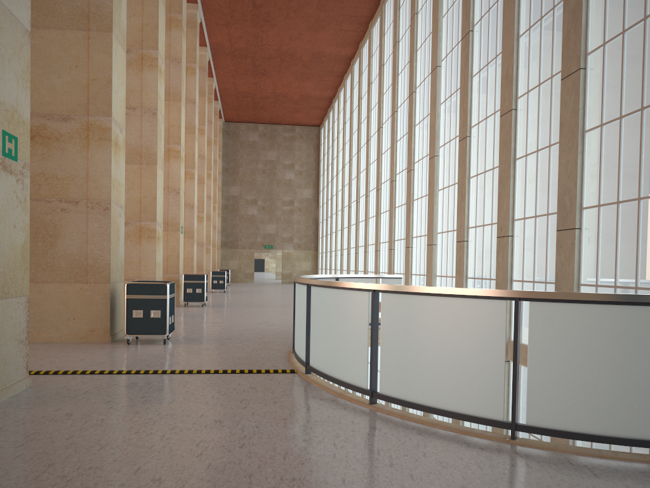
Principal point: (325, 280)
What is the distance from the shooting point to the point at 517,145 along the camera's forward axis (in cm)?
1554

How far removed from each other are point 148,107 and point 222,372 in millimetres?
13572

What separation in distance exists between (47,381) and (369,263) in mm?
27030

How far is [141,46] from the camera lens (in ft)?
66.6

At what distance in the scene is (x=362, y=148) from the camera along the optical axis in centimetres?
3809

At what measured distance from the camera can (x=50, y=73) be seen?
45.0 feet

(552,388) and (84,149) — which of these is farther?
(84,149)

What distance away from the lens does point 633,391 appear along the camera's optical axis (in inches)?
238

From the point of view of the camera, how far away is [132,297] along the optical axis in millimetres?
13666

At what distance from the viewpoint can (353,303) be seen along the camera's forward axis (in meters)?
8.55

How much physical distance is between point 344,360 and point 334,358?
34 centimetres

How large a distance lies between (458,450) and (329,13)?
33.2 meters

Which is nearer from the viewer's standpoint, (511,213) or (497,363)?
(497,363)

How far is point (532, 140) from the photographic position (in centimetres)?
1468

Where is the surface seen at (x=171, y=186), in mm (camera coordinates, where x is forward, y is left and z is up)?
(26932, 7350, 4520)

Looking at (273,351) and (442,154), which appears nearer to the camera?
(273,351)

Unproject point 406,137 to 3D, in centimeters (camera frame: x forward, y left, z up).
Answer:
(2684, -390, 684)

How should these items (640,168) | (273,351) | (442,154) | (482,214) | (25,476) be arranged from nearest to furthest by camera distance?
(25,476), (640,168), (273,351), (482,214), (442,154)

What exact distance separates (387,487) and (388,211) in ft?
84.6

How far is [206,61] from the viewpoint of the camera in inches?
1578

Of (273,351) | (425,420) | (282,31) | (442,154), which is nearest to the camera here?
(425,420)

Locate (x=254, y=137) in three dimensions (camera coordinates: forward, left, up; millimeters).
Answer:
(61020, 7689, 15551)

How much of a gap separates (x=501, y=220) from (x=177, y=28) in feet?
62.7
